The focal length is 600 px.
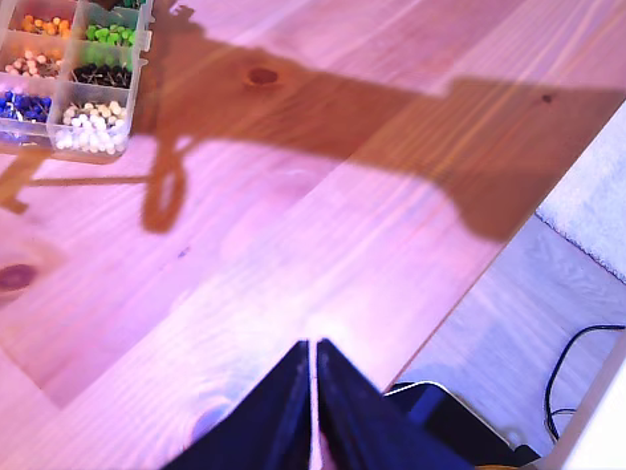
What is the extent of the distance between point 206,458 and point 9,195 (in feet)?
0.69

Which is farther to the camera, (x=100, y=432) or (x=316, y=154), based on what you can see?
(x=316, y=154)

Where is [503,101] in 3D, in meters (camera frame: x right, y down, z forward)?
(0.108, -0.075, 0.343)

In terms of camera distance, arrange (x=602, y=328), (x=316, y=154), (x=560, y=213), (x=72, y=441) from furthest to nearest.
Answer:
(x=560, y=213) → (x=602, y=328) → (x=316, y=154) → (x=72, y=441)

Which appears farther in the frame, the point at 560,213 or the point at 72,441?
the point at 560,213

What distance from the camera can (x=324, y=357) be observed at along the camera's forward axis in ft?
0.40

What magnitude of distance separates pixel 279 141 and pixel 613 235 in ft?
4.09

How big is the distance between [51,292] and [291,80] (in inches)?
6.37

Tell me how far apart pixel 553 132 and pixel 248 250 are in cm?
19.0

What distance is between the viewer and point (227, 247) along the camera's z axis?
26.5cm

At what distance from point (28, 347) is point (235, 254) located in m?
0.09

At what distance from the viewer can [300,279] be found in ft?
0.87

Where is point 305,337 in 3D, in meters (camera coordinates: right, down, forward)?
(-0.003, 0.043, 0.253)

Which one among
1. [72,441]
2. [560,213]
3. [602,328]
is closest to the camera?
[72,441]

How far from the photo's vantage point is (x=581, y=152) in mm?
337

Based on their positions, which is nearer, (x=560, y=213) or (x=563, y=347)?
(x=563, y=347)

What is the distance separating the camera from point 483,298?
4.003 ft

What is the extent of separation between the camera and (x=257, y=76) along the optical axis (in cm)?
31.5

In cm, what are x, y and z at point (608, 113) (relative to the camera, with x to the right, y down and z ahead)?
(17.2, -7.1, 35.7)

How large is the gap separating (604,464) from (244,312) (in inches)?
6.42

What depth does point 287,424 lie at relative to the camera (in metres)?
0.09

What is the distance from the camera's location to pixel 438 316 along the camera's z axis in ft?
0.89

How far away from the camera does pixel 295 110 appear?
0.31 metres
